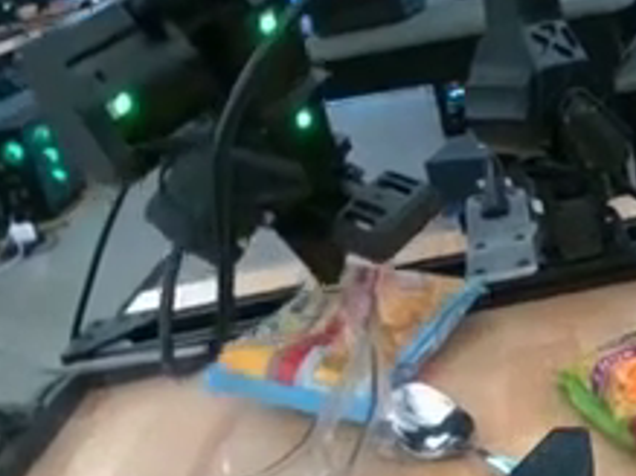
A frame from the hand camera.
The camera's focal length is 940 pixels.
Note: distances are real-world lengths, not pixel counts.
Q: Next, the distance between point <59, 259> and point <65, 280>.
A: 11.7 in
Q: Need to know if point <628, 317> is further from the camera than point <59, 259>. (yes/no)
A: no
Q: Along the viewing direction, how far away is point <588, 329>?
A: 22.4 in
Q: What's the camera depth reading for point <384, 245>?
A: 19.8 in
